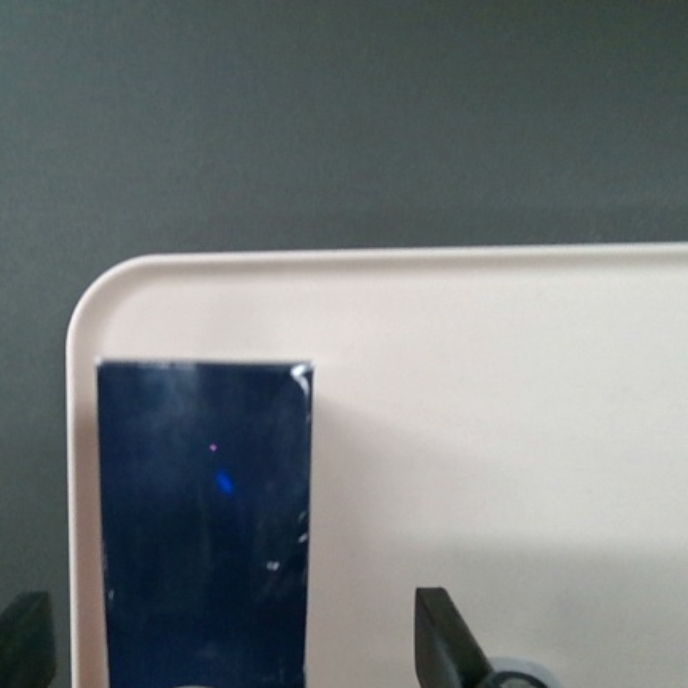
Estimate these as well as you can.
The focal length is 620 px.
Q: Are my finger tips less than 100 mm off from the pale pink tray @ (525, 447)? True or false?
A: false
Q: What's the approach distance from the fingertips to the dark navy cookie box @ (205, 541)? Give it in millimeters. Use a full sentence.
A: Along where the gripper points, the separation between its tips and the dark navy cookie box @ (205, 541) is 13 mm.
